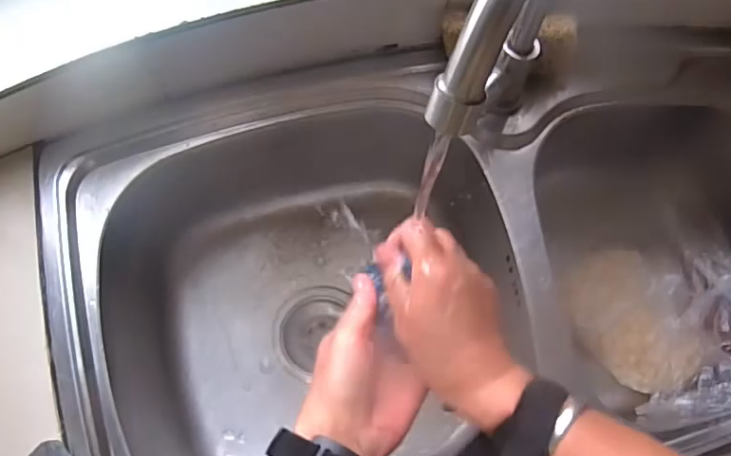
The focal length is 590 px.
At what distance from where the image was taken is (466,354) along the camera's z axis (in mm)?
346

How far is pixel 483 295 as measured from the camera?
1.215ft

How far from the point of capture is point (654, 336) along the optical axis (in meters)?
0.566

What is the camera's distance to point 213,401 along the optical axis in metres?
0.606

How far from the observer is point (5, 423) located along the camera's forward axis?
421 millimetres

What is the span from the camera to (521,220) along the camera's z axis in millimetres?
483

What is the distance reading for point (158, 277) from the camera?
1.926 feet

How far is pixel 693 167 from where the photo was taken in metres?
0.584
